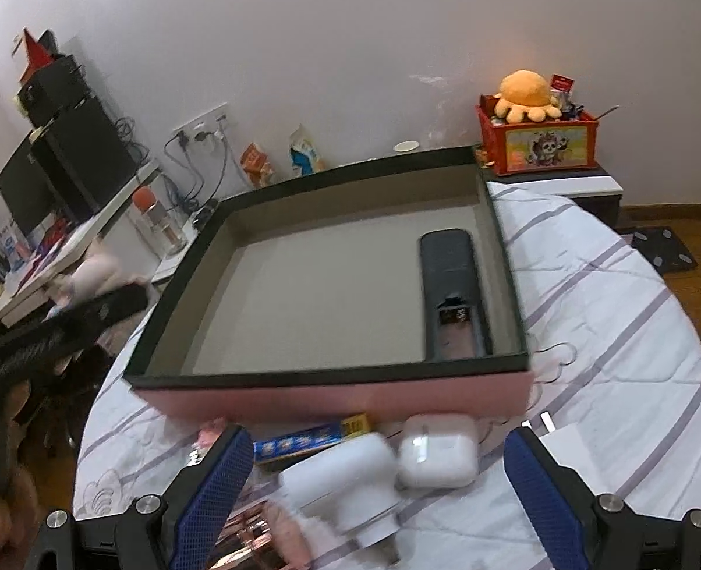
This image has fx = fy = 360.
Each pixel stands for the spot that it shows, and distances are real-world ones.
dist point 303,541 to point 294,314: 18 centimetres.
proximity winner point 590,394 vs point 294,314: Point 590,394.
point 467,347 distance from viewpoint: 21 centimetres.
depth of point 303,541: 16 centimetres.
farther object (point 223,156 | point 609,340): Point 223,156.
